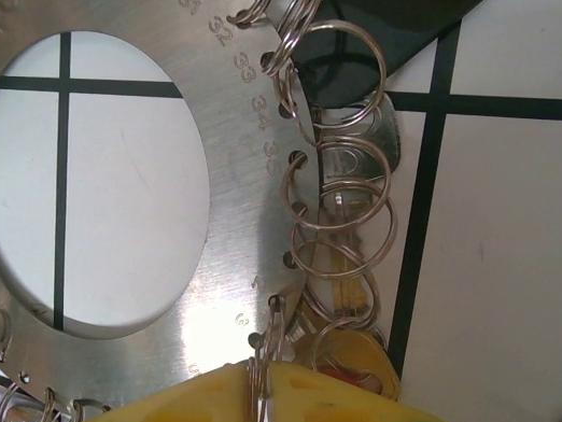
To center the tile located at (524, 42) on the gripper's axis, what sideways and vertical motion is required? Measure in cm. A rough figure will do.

5 centimeters right and 7 centimeters up

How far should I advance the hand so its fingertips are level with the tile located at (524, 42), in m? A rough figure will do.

roughly 0.02 meters

